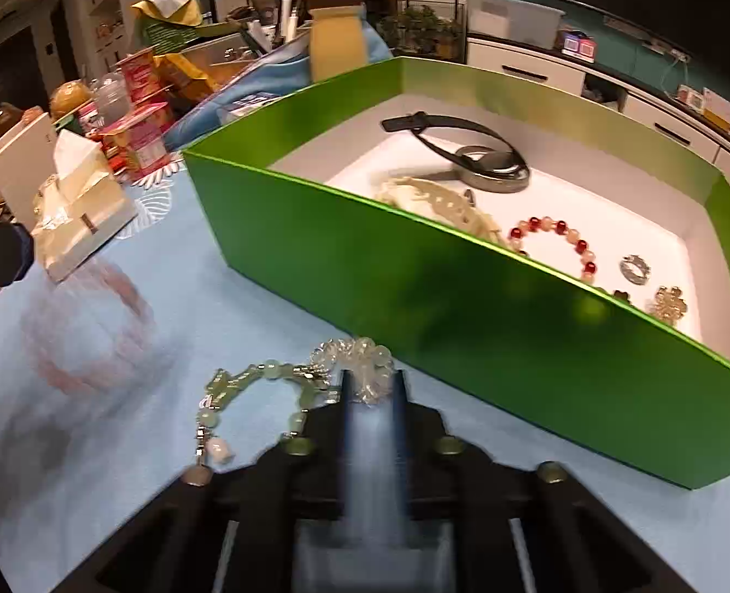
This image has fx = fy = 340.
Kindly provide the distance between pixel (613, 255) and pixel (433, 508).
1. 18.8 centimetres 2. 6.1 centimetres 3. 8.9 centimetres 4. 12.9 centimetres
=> 1
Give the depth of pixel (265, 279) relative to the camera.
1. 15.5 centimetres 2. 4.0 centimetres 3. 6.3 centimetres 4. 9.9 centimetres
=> 1
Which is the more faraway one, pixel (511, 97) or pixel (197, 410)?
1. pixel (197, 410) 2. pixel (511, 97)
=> 2
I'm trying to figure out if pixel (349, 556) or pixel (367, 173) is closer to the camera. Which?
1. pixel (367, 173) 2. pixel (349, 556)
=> 2
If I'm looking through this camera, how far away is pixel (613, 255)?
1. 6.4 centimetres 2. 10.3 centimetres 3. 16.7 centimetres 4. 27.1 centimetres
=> 3
